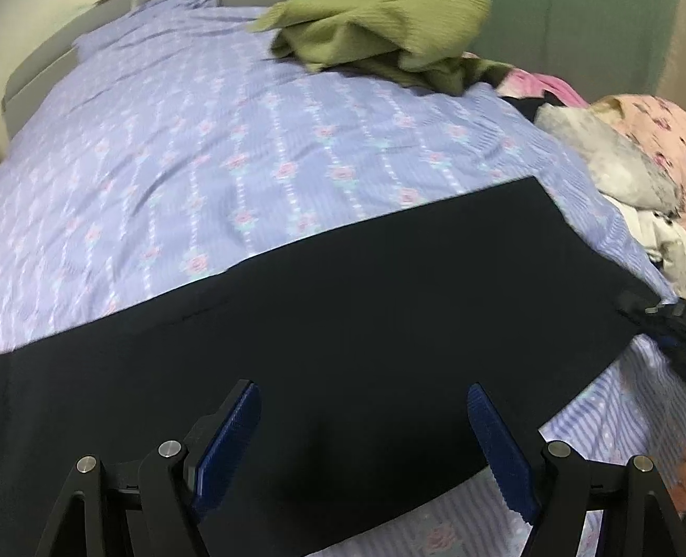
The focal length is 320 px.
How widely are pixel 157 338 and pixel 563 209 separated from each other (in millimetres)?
388

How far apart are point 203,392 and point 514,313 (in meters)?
0.228

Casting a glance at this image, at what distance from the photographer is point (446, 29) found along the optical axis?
12.70 inches

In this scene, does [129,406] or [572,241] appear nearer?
[129,406]

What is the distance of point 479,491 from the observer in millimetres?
154

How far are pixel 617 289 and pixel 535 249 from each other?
92 mm

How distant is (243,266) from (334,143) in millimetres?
170

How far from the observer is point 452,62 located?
0.408 metres

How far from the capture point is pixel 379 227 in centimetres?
25.8

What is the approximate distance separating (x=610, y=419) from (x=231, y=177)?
41.2cm

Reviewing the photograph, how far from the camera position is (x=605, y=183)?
34.0 cm

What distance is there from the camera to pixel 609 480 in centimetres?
4.8

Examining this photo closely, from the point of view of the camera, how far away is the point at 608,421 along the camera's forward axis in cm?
16.4

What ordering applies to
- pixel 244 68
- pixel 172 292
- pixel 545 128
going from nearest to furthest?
pixel 172 292, pixel 545 128, pixel 244 68

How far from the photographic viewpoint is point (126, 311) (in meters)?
0.234

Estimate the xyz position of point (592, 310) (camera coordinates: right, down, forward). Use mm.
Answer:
(206, 23, 209)

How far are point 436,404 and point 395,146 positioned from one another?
0.257 metres

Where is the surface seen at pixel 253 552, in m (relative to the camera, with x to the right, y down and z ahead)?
(-0.060, 0.170, 0.143)

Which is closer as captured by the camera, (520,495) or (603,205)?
(520,495)

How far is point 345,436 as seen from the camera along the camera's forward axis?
7.09 inches

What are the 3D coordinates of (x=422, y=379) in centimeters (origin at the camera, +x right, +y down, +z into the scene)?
(5.0, 6.5, 19.5)

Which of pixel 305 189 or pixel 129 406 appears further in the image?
pixel 305 189

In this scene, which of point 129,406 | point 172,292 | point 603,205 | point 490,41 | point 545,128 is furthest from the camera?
point 490,41
